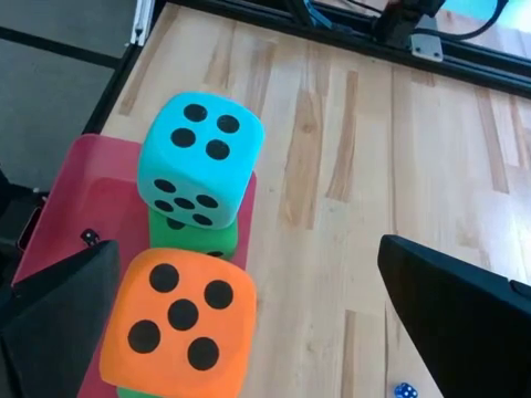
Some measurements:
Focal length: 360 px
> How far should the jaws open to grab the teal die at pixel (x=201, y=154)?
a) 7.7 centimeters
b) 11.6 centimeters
a
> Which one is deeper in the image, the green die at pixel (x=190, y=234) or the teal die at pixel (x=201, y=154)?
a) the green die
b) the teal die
a
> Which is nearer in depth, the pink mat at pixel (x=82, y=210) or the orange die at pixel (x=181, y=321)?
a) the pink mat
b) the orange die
b
